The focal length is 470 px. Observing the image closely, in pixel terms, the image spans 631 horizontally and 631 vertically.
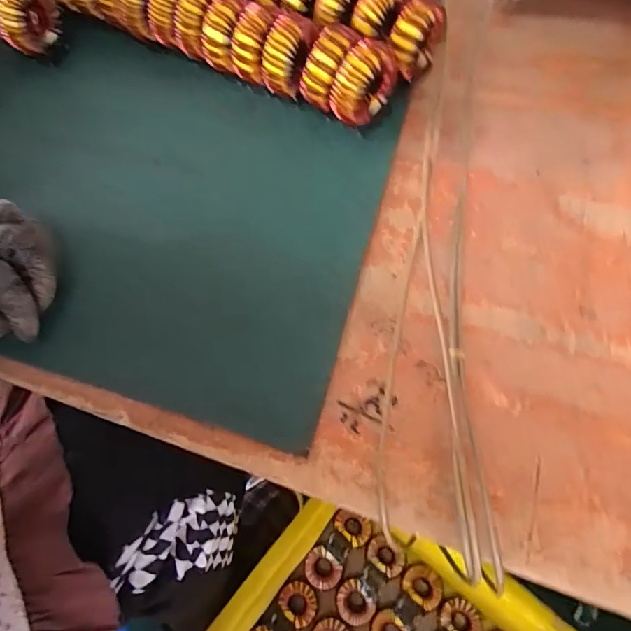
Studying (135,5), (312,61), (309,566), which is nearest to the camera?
(312,61)

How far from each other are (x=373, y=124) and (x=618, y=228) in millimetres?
171

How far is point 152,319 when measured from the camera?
11.15 inches

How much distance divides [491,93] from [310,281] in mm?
204

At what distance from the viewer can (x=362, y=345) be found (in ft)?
0.878

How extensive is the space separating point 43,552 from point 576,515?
272mm

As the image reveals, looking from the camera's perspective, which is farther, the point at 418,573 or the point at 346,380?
the point at 418,573

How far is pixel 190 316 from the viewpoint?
0.285m

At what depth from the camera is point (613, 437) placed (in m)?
0.244

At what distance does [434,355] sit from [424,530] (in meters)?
0.088

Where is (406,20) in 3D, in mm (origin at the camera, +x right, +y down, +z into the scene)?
(60, -196, 306)

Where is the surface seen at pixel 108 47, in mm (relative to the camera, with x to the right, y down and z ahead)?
(-181, -235, 391)

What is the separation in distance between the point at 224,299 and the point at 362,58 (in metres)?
0.174

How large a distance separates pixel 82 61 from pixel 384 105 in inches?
10.45

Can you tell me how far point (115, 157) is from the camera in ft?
1.105

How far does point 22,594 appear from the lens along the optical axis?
0.255 metres

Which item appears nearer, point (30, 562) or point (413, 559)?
point (30, 562)

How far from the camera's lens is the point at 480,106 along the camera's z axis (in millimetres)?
342

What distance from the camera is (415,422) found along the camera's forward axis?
0.251 m

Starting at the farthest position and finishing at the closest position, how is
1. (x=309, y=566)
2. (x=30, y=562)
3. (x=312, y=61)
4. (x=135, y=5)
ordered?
(x=309, y=566) → (x=135, y=5) → (x=312, y=61) → (x=30, y=562)

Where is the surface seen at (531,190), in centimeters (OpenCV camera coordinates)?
(14.0, -8.2, 31.0)

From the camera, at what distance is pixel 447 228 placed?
30.0 centimetres

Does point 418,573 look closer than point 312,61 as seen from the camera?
No
